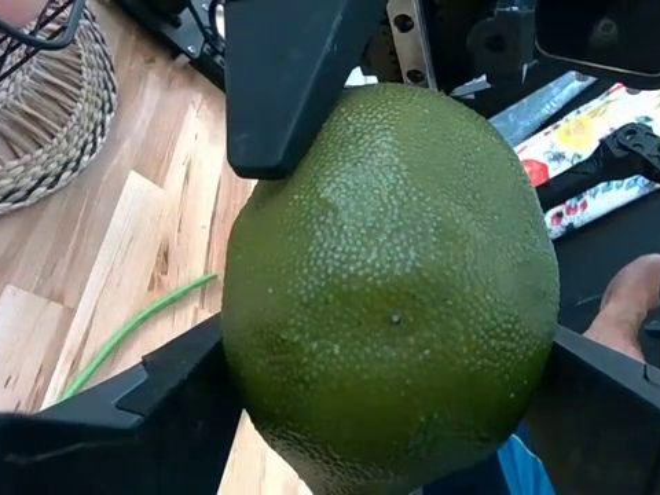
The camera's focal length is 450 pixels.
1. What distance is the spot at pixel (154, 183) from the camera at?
41.2 centimeters.
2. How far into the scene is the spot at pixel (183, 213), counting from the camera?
42.3 centimeters.
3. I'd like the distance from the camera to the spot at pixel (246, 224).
8.6 centimeters.
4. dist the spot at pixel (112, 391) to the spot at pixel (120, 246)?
32.1 centimeters.
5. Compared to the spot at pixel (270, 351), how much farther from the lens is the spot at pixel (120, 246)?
28.0 centimeters.
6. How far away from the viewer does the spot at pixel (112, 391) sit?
6.5 centimeters.
